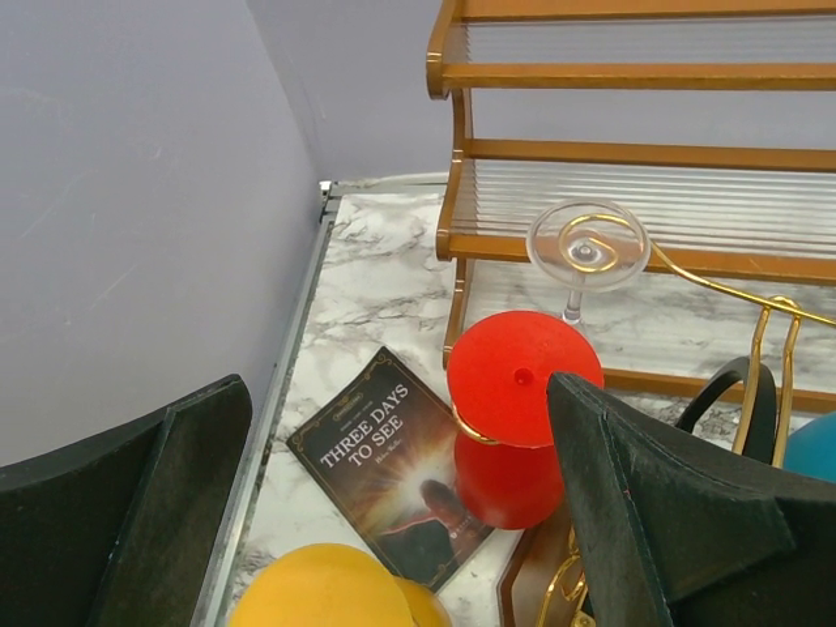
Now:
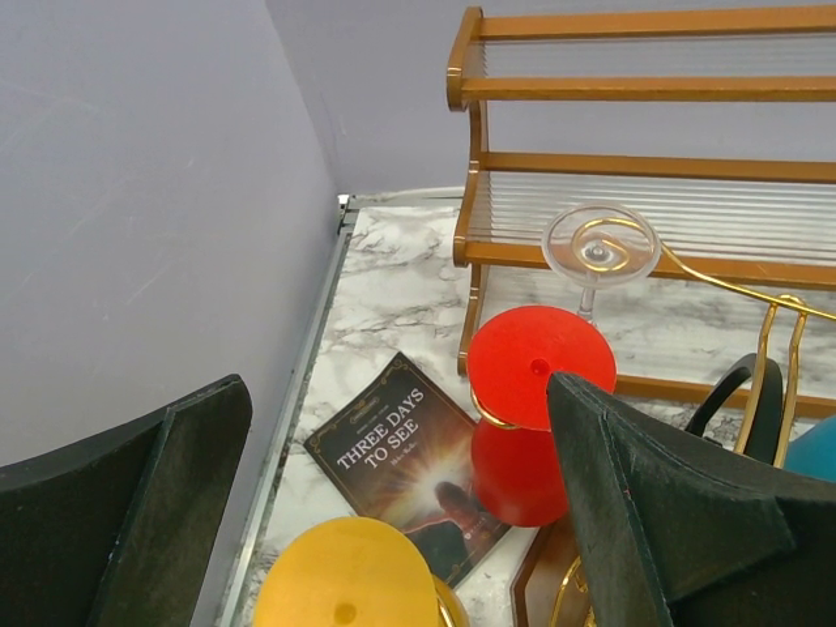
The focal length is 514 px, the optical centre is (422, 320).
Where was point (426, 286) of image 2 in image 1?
[410, 277]
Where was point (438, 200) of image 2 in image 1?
[422, 186]
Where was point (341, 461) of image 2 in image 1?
[324, 460]
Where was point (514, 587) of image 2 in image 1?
[500, 586]
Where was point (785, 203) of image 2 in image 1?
[778, 192]
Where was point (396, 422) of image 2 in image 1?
[380, 419]
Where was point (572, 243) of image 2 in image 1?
[559, 242]
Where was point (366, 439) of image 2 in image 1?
[350, 436]
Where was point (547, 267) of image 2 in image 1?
[533, 265]
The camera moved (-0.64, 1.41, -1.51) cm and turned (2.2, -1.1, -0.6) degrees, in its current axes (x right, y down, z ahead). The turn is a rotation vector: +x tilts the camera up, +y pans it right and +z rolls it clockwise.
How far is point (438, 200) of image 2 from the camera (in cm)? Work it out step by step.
Match in image 1: (422, 186)
Lens distortion: small
Corrected for the turn = (422, 186) rotated by (-2.2, 1.1, 0.6) degrees = (433, 207)
Shift in y = 207 - 200 = 7 px, too small to triangulate
Estimated depth ≈ 73.4 cm
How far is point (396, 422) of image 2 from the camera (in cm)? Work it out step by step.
Match in image 1: (380, 419)
Lens distortion: small
Corrected for the turn = (380, 419) rotated by (-2.2, 1.1, 0.6) degrees = (388, 439)
Shift in y = 439 - 422 = 17 px
Pixels from centre = 439 - 320 = 119 px
Depth = (focal length · move down - pixels from centre · move ahead) / shift = (514 · 1.41 - 119 · (-1.51)) / 17 = (724.74 - (-179.69)) / 17 = 904.43 / 17 = 53.2 cm
